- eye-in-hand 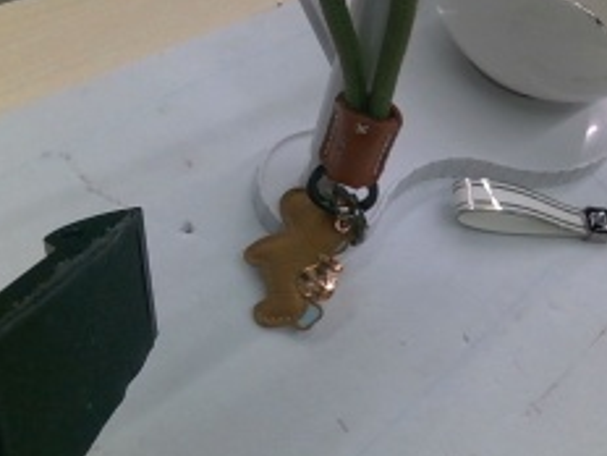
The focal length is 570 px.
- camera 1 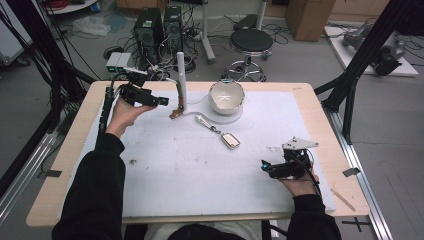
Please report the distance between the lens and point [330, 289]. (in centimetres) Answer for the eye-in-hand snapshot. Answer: About 22.5 centimetres
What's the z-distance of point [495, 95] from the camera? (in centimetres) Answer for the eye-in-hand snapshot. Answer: About 29.3 centimetres
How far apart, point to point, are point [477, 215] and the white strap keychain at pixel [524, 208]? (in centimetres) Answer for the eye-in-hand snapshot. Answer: About 2.3 centimetres
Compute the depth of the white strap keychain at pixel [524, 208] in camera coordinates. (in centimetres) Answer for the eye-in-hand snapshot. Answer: About 25.4 centimetres
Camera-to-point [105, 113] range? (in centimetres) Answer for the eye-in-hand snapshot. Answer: About 26.5 centimetres
